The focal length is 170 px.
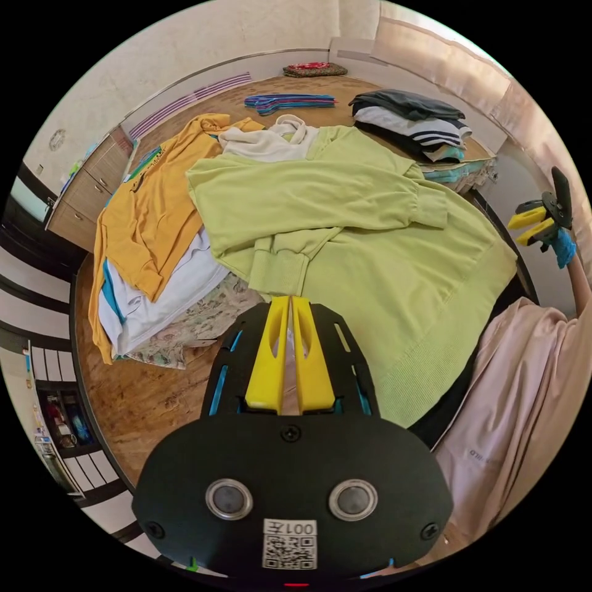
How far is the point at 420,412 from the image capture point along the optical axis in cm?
15.0

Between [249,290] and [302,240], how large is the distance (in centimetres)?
24.0

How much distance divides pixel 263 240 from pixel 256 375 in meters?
0.28

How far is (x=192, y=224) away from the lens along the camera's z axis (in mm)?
349

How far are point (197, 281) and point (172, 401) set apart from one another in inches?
44.97

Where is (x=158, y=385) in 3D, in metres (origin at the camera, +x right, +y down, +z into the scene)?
(-1.039, 0.636, 0.923)

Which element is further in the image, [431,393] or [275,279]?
[275,279]

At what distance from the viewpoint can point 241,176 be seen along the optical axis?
0.33 metres

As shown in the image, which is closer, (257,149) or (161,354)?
(257,149)

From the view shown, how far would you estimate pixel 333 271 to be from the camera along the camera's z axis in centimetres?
27.0

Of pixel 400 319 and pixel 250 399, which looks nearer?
pixel 250 399

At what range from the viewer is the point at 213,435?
0.04m

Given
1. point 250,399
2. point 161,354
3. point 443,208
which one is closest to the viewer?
point 250,399

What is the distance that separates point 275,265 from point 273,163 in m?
0.27

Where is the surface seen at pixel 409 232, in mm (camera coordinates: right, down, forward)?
(242, -145, 318)

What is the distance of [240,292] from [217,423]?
1.413ft

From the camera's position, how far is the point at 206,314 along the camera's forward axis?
0.46 m

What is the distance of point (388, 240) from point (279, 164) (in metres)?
0.31

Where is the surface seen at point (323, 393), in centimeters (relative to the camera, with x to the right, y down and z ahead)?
(1.0, 3.9, 6.4)

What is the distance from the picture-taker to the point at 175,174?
14.11 inches

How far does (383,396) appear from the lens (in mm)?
178

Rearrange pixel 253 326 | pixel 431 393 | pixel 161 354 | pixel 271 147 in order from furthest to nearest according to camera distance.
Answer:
pixel 161 354 → pixel 271 147 → pixel 431 393 → pixel 253 326

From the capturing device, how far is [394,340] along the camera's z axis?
19.9cm
